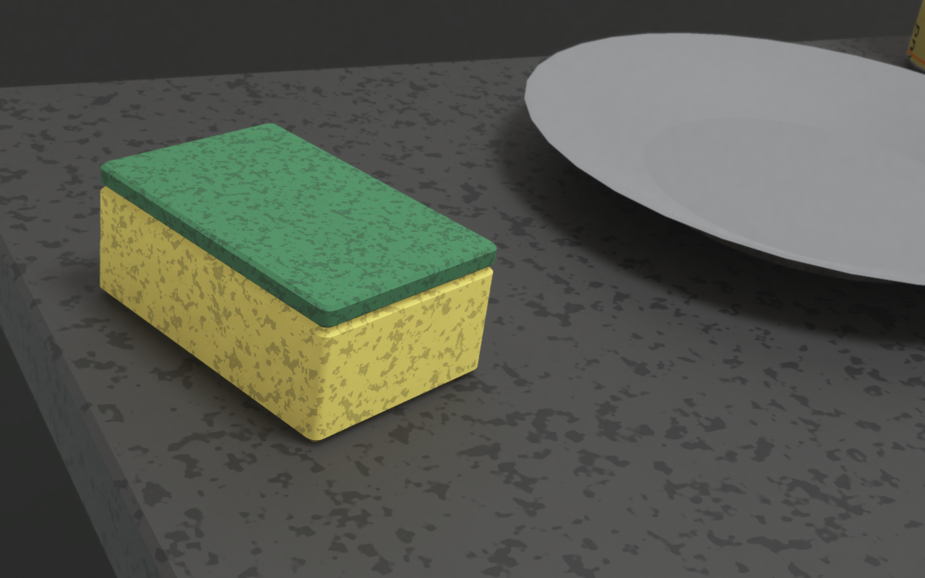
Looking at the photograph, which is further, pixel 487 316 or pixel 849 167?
pixel 849 167

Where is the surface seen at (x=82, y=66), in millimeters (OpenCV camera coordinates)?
(-225, -132, 800)

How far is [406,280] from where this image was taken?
1.066 feet

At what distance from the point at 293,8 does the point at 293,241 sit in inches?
21.45

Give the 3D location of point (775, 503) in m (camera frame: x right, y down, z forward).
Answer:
(0.077, 0.053, 0.331)

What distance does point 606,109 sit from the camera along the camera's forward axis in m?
0.525

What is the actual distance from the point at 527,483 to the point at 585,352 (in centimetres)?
6.8

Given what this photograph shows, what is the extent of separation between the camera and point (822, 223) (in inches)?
18.69

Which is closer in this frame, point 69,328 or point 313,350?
point 313,350

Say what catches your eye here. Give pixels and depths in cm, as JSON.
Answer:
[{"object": "sponge", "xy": [294, 274], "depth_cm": 31.9}]

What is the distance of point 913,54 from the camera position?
658 millimetres

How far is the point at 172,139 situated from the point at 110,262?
4.53 inches

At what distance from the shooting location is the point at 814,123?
0.562m

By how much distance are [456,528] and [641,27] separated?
74.2cm

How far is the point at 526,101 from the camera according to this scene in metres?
0.486

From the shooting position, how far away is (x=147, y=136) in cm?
47.2

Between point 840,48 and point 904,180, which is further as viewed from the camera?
point 840,48

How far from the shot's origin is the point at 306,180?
1.200 feet
